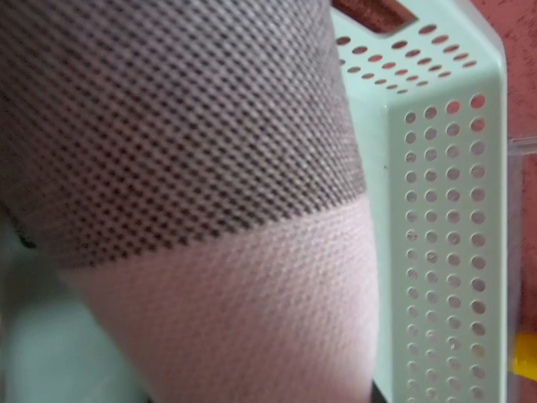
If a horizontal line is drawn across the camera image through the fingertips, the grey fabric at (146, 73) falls above it.
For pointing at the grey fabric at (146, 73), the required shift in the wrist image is up.
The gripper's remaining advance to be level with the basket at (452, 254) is 9.1 cm.
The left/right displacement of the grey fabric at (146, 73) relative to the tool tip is 2.2 cm to the left.
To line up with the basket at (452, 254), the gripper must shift right.
